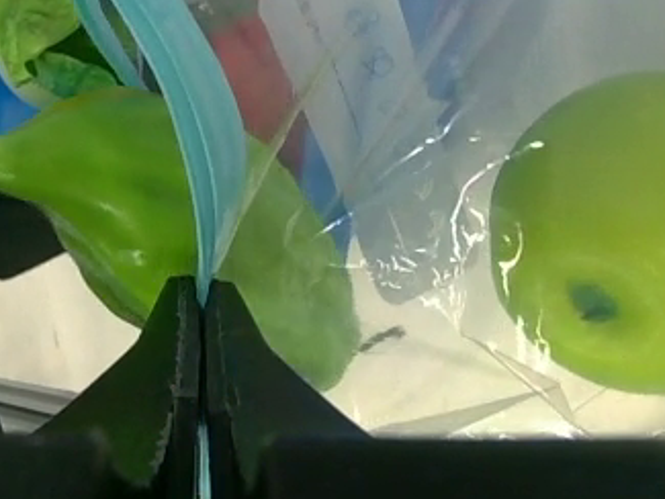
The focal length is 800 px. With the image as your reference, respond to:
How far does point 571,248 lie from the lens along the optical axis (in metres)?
0.21

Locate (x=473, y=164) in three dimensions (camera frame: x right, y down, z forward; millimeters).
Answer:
(51, -32, 305)

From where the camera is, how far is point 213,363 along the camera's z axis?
10.2 centimetres

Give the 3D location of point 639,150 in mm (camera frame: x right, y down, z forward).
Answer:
(75, -25, 209)

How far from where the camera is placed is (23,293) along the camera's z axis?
2.001 feet

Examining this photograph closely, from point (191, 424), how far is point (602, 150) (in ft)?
0.52

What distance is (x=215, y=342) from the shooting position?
0.11 metres

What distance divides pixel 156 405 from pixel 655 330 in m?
0.15

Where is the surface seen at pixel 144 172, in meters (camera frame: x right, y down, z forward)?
(-0.035, -0.014, 0.148)

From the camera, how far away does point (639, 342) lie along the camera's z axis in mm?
211

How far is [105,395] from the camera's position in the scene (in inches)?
3.51

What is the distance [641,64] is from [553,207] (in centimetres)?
10.1

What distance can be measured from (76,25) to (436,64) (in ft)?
0.49

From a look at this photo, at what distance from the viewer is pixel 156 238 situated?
0.14 metres

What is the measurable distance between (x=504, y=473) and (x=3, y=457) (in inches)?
0.83

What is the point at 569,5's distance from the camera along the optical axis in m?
0.29

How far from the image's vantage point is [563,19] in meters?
0.29
